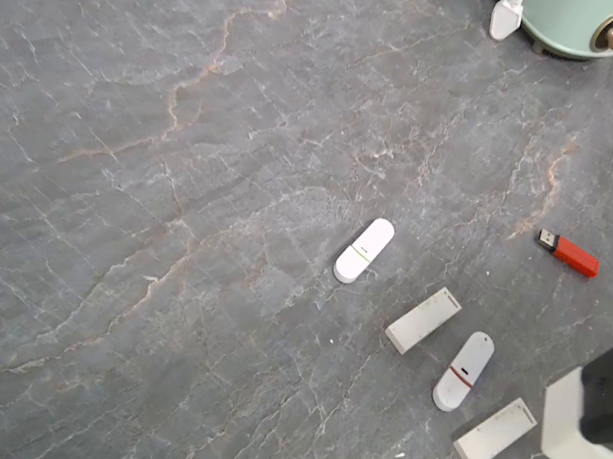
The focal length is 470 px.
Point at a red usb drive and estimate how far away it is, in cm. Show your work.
Position in the image: (571, 254)
Edges: (538, 233), (598, 272)
Size in pixels = √((598 − 538)² + (272 − 233)²) = 72 px
Real size ≈ 5.6 cm
Distance = focal length × real size / size in pixels = 470 × 5.6 / 72 = 36.6 cm
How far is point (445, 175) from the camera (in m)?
0.39
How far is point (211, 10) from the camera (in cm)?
39.3
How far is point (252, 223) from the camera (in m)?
0.30
